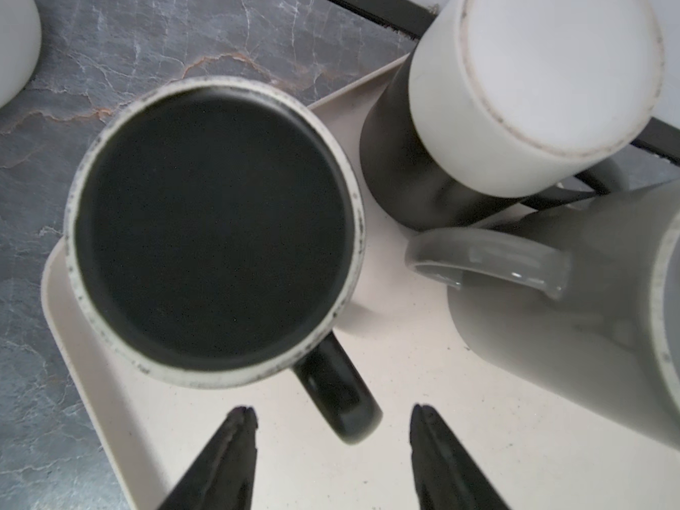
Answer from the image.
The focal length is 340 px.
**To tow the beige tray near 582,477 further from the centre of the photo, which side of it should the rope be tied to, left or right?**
right

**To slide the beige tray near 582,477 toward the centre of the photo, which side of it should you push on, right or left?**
right

